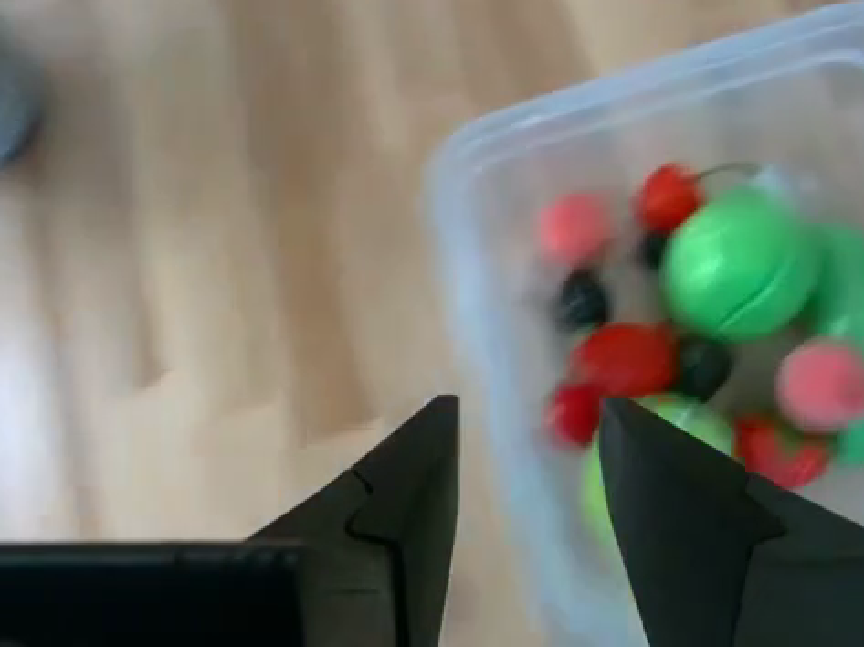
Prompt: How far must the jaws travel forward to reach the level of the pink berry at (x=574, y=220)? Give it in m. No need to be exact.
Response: 0.13

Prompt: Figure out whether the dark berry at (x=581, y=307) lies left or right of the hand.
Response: right

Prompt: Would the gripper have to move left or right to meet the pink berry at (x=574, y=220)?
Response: right

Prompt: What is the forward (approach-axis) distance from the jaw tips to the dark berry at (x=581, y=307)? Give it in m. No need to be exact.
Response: 0.12

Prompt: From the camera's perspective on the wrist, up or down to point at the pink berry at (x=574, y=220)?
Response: up

